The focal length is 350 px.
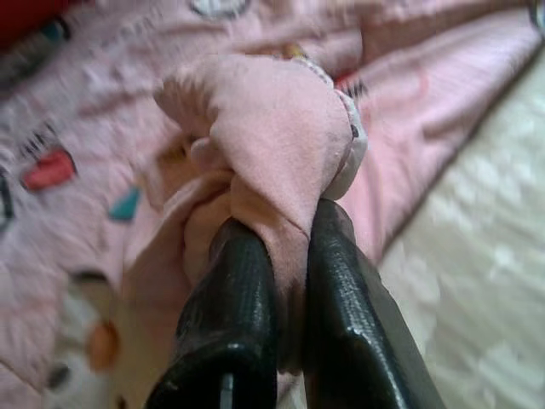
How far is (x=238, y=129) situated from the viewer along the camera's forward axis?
0.275 ft

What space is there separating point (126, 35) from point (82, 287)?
1.545 feet

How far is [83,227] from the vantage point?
14.50 inches

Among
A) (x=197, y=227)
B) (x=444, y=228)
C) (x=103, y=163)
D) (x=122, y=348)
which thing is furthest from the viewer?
(x=103, y=163)

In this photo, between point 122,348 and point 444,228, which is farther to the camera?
point 444,228

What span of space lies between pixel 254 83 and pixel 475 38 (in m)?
0.459

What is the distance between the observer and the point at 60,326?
250mm

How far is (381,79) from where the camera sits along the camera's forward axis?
423 millimetres

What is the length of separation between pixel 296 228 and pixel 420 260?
0.944 feet

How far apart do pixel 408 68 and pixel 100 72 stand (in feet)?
1.404

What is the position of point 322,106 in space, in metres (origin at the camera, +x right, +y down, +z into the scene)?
(0.014, -0.025, 0.089)

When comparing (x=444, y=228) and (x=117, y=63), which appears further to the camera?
(x=117, y=63)

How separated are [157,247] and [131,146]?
36.0cm

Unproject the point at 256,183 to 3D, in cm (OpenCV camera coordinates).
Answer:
(-0.3, -0.4, 7.0)

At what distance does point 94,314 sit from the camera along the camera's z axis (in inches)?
9.79

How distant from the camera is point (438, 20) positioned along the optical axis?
0.439 metres

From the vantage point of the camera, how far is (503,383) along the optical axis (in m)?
0.254

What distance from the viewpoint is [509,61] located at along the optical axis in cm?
40.9

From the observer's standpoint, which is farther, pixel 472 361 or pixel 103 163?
pixel 103 163

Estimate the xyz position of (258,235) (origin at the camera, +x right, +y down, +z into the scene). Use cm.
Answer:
(-0.2, 0.7, 6.6)

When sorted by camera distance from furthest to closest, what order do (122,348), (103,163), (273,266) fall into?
(103,163) > (122,348) > (273,266)

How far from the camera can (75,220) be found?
376 mm
